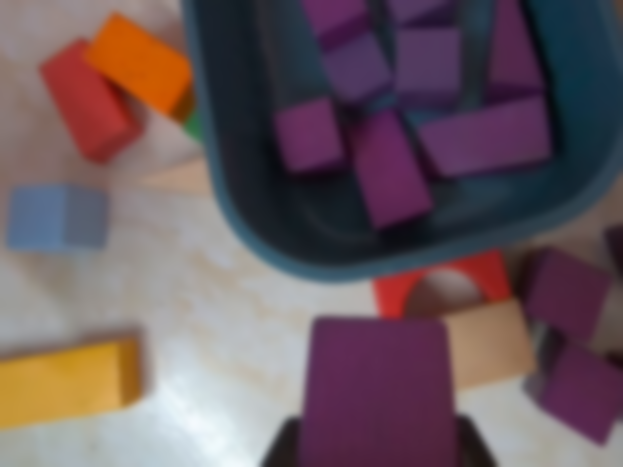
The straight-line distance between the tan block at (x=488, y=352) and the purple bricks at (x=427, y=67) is 0.121 m.
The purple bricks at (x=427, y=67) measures 0.030 m across.
